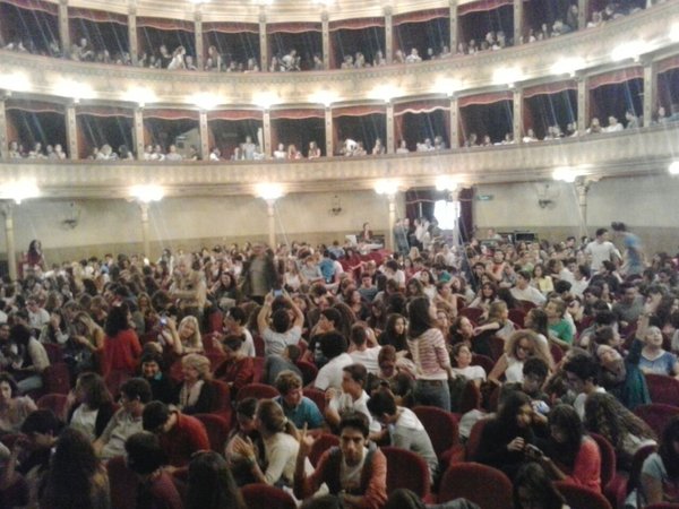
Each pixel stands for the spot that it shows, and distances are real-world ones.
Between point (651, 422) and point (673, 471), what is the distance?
4.40ft

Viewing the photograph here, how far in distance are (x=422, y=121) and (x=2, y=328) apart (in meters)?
19.1

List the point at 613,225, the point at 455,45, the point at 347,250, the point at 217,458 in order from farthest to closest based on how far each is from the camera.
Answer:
1. the point at 455,45
2. the point at 347,250
3. the point at 613,225
4. the point at 217,458

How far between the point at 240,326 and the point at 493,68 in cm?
1664

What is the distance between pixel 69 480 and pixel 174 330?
3.16 metres

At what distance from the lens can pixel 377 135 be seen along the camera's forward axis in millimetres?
24766

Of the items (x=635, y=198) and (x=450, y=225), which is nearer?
(x=635, y=198)

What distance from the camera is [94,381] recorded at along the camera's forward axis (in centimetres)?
500

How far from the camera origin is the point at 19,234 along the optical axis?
1964cm

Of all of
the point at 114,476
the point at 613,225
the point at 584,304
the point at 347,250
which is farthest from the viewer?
the point at 347,250

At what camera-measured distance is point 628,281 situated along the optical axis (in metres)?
8.59

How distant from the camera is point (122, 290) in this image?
8.95 metres

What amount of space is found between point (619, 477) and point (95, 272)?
13019 mm

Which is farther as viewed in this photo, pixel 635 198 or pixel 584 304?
pixel 635 198

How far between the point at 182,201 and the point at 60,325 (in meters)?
14.8

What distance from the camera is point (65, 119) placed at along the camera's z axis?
2023 cm

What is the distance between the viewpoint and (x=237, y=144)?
24219mm

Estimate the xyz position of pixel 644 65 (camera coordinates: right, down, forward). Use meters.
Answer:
(8.05, -5.00, 16.97)

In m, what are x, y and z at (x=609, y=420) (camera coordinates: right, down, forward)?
(1.82, 1.12, 4.33)

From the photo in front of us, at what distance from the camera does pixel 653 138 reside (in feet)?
53.4

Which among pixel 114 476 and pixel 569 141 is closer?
pixel 114 476

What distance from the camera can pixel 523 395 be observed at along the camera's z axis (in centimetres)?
405

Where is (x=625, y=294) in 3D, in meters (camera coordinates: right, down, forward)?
(3.44, 0.48, 7.74)
